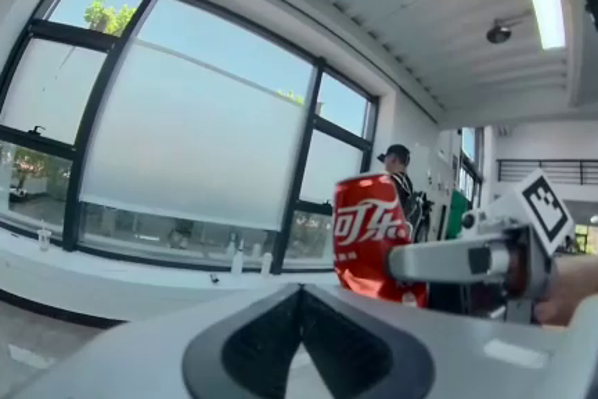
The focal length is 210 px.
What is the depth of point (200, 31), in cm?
139.5
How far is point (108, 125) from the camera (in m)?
1.133
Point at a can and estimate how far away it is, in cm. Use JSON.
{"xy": [375, 238], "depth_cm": 15.6}
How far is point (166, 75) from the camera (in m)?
1.309
